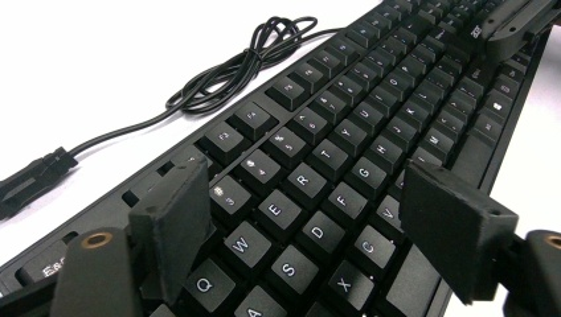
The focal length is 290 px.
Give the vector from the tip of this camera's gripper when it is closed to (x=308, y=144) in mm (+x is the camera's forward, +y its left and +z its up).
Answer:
(26, -4, 14)

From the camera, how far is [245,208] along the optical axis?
4.57 inches

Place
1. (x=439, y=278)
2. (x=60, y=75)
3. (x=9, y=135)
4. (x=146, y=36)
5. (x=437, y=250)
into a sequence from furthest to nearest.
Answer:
1. (x=146, y=36)
2. (x=60, y=75)
3. (x=9, y=135)
4. (x=439, y=278)
5. (x=437, y=250)

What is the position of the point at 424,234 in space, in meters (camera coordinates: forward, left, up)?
(0.084, -0.042, -0.022)

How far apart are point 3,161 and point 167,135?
0.236 ft

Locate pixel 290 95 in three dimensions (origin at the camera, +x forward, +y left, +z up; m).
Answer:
(0.152, -0.005, 0.033)

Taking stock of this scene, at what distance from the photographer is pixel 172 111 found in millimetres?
149

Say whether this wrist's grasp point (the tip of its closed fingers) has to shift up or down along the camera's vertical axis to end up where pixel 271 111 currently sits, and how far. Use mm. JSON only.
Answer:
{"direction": "up", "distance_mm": 32}

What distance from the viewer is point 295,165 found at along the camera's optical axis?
0.135 m

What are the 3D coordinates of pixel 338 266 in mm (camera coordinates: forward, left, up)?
(109, -22, -41)

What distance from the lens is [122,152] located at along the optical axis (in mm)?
144

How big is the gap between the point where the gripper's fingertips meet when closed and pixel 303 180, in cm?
1.3

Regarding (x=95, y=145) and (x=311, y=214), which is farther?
(x=95, y=145)

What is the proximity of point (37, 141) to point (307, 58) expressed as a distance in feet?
0.497

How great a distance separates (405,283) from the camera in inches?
4.31

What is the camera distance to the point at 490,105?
0.180 m

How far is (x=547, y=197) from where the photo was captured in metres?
0.166

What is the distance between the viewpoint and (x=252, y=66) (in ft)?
0.589

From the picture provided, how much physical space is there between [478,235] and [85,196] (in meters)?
0.147

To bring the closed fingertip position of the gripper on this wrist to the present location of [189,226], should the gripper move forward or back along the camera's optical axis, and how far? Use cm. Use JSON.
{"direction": "back", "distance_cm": 3.7}

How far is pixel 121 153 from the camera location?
14.3cm

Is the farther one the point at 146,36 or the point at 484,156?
the point at 146,36

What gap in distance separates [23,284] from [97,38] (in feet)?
0.526

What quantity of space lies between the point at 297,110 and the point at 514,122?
14.2cm

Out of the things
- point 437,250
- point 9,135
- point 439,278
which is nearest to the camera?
point 437,250

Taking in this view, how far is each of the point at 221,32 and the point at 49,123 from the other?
12.7 cm

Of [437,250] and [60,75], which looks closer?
[437,250]
